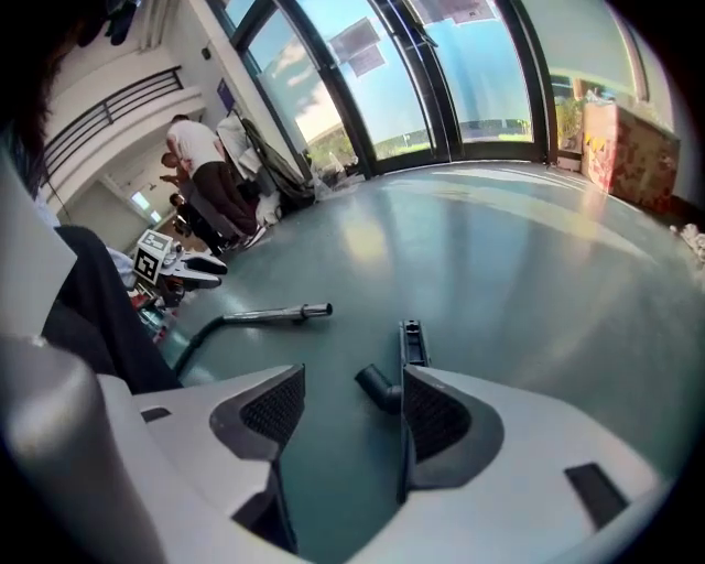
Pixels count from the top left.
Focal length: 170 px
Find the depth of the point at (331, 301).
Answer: 45 cm
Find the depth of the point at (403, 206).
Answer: 75 cm
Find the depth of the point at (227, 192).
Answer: 136 cm
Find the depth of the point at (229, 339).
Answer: 50 cm
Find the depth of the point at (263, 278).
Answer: 76 cm
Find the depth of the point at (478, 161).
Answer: 95 cm
